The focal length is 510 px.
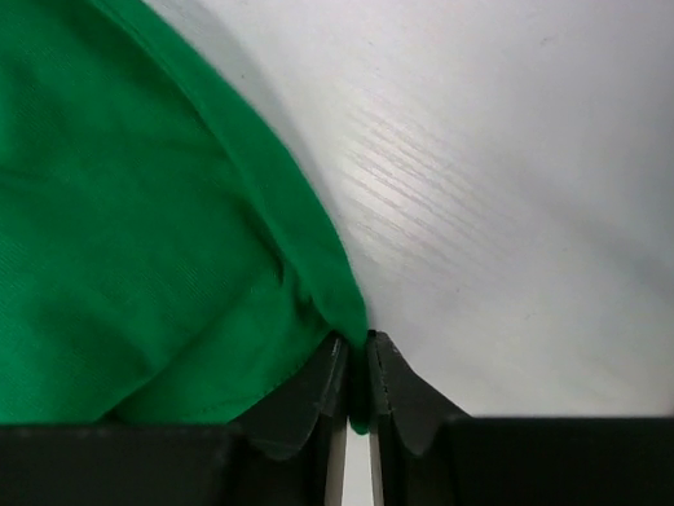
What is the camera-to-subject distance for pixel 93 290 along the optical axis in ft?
0.449

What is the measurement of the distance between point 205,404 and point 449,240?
8.7 cm

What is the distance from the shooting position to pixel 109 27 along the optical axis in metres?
0.118

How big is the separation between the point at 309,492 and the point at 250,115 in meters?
0.089

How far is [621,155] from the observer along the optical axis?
145 millimetres

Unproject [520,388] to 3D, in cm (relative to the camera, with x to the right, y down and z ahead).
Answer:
(6.2, 4.6, 16.9)

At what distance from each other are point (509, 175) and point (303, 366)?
80 mm

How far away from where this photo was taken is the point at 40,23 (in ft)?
0.378

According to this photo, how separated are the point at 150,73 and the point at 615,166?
0.421 ft

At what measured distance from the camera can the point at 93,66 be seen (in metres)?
0.121

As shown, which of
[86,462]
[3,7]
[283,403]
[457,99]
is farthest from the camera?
[457,99]

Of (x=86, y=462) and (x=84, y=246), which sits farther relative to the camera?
(x=84, y=246)

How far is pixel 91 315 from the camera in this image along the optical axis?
13.7cm

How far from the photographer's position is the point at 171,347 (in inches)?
5.63

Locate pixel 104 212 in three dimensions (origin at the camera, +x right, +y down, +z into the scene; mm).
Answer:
(-60, -10, 133)

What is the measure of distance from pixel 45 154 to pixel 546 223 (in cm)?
13.6

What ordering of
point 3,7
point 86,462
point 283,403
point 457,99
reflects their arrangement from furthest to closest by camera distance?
1. point 457,99
2. point 3,7
3. point 283,403
4. point 86,462

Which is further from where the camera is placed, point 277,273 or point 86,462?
point 277,273

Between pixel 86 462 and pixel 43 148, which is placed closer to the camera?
pixel 86 462

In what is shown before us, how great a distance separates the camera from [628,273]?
0.159 meters

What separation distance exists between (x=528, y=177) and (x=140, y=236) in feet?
0.353

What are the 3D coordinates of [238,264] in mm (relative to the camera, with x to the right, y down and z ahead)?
(-27, 3, 140)

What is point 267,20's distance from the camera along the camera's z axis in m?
0.122
